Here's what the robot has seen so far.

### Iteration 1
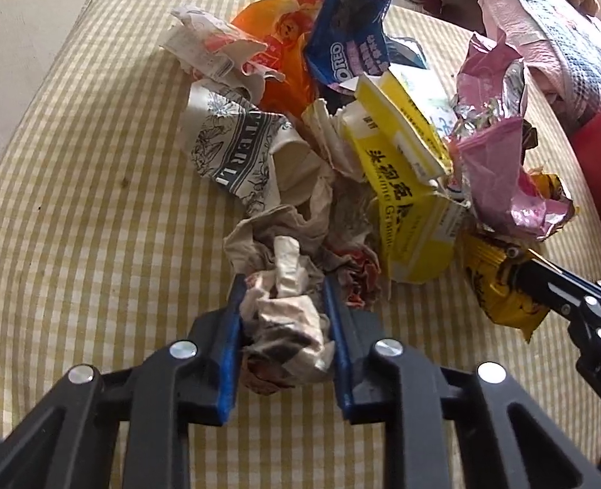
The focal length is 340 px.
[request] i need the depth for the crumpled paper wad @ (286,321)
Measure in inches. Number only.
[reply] 3.6
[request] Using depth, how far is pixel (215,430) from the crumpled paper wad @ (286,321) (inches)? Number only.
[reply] 3.6

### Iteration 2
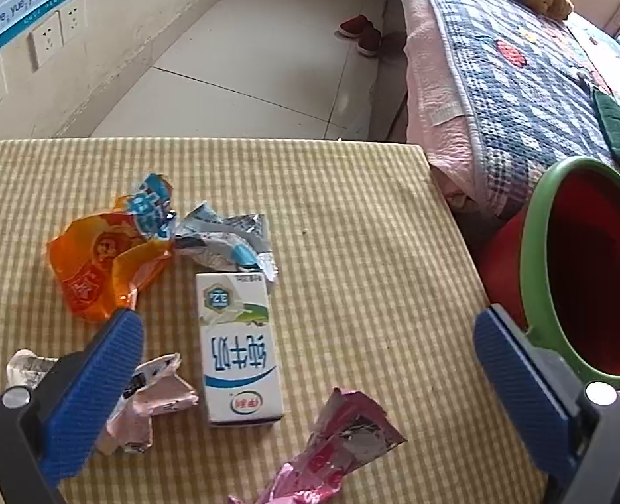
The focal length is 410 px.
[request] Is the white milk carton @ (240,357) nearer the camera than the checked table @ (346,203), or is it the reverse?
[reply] white milk carton
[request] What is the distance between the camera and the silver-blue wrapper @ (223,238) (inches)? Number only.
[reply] 12.1
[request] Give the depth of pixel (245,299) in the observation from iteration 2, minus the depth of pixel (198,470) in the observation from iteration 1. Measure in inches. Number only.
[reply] 6.2
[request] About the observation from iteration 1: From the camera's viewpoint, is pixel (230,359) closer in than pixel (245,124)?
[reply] Yes.
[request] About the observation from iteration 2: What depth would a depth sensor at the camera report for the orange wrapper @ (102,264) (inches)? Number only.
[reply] 10.8
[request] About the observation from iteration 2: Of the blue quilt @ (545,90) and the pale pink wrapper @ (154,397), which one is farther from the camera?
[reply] blue quilt
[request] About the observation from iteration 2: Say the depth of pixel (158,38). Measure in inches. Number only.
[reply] 41.8
